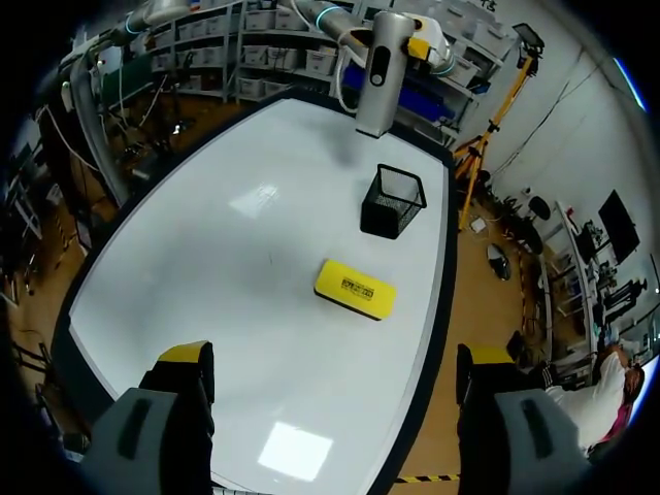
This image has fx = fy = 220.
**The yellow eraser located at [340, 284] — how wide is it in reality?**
0.050 metres

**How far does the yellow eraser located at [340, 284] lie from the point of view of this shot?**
Somewhere near 0.291 metres.

